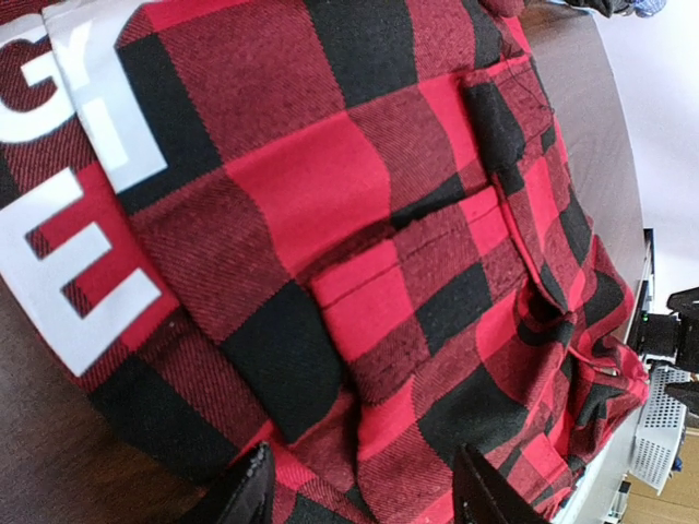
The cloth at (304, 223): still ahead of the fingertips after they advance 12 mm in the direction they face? yes
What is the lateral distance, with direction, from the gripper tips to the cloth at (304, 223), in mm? left 15
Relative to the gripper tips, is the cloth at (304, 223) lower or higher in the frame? higher
